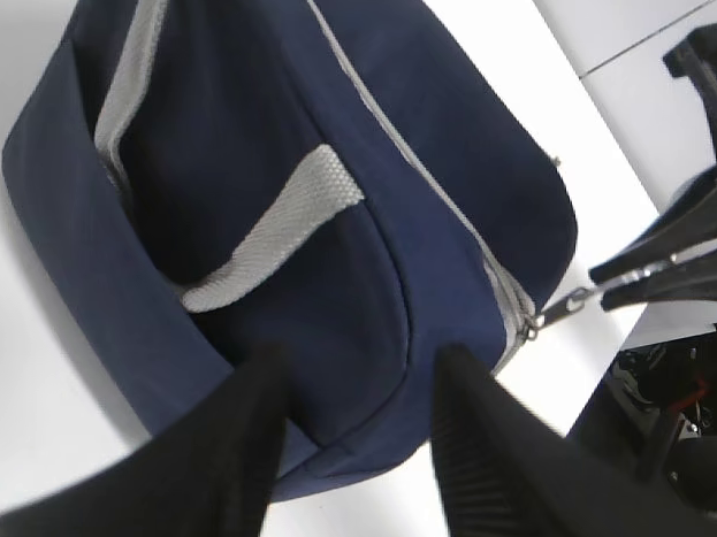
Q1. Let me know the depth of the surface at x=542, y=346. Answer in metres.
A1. about 0.550 m

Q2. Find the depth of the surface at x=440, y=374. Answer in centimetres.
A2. about 11.1 cm

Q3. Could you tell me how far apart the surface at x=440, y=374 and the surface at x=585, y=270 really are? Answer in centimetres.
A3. about 55.1 cm

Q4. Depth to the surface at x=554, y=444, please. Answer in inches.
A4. about 3.2 in

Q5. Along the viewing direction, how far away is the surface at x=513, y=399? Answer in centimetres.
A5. about 9.5 cm

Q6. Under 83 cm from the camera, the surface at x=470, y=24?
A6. yes

